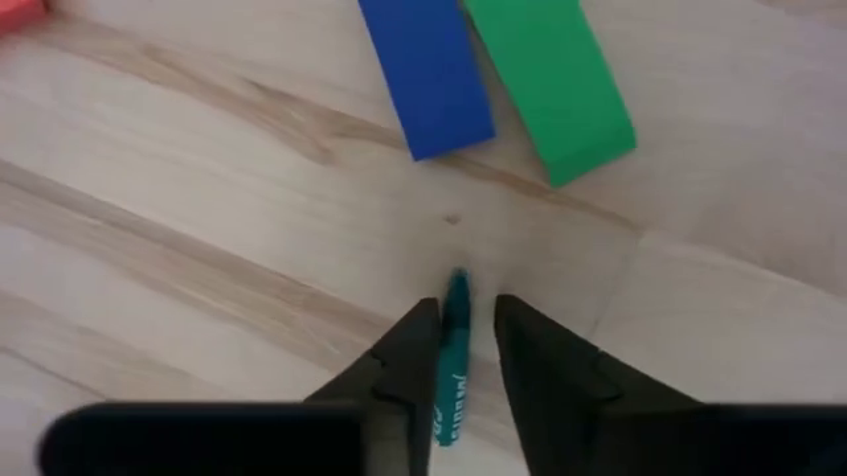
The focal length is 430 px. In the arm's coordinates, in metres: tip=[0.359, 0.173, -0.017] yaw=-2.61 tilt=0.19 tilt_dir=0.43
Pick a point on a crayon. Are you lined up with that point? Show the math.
Crayon: at (454, 357)
Where the gripper would land: (466, 312)
Error right in the image ≈ -0.001 m
Error up in the image ≈ -0.006 m
Image right, in the arm's axes = (cos(yaw), sin(yaw)) = (cos(-2.61), sin(-2.61)) = (-0.862, -0.507)
Image up, in the arm's axes = (-sin(yaw), cos(yaw)) = (0.507, -0.862)
Move = error right × image right + error up × image up = -0.001 × (-0.862, -0.507) + (-0.006) × (0.507, -0.862) = (-0.002, 0.006) m
Goal = tip + move = (0.359, 0.173) + (-0.002, 0.006) = (0.357, 0.179) m
Distance to move = √((-0.002)² + 0.006²) = 0.006 m
Lined up (within 0.02 m)? 0.006 < 0.02, so yes
